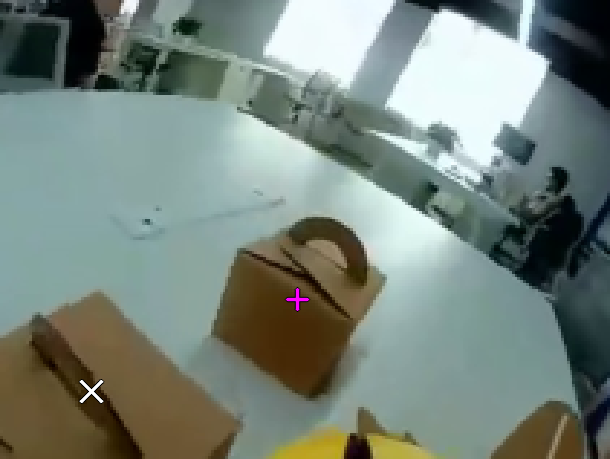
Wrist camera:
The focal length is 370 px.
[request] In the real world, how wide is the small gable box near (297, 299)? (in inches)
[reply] Somewhere near 3.8 inches.
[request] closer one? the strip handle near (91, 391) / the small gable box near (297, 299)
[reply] The strip handle is the nearer one.
